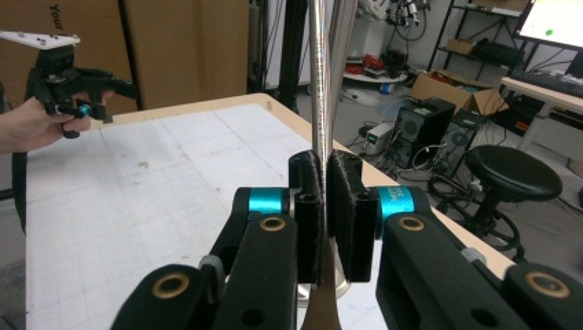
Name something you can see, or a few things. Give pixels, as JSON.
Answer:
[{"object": "shank", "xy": [323, 138]}]

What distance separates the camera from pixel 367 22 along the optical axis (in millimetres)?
3062

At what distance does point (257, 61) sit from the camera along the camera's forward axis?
2.208 metres

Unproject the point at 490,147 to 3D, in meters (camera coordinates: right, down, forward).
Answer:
(0.813, -0.068, 1.214)

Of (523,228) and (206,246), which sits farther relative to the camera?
(523,228)

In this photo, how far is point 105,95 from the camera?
0.501m

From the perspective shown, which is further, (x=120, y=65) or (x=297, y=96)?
(x=297, y=96)

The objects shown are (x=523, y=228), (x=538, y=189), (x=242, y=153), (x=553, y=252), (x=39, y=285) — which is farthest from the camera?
(x=523, y=228)

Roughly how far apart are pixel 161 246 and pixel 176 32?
170.9 centimetres

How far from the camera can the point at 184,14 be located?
1742 mm

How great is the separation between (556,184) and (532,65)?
2.170 m

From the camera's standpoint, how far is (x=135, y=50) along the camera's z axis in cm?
171.0

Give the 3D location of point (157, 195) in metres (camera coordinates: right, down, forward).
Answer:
(-0.217, 0.051, 0.483)

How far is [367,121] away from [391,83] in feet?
2.918

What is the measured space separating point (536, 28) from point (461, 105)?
100.8cm

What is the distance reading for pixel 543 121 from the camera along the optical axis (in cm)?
158.8

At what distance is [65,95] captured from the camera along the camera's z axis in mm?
428

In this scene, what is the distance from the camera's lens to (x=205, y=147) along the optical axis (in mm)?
616
